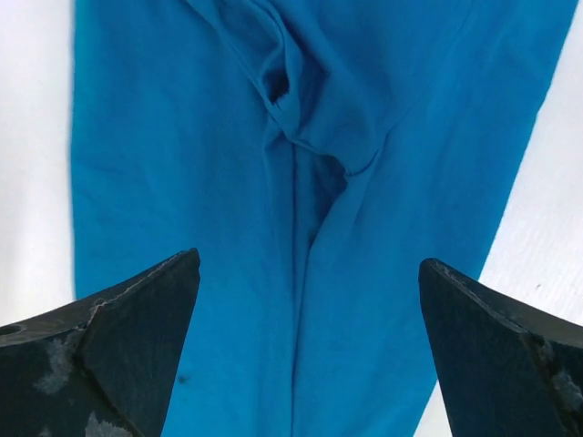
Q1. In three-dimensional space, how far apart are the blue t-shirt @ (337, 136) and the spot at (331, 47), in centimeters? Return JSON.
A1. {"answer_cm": 4.1}

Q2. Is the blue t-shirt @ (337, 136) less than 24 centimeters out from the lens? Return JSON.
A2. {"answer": true}

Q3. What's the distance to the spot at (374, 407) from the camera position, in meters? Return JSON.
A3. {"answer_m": 0.228}

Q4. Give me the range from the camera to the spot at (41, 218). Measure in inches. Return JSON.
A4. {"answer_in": 8.7}

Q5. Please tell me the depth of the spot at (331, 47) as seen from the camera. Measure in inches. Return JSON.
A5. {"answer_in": 7.3}

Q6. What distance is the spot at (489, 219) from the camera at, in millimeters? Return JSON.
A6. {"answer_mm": 201}

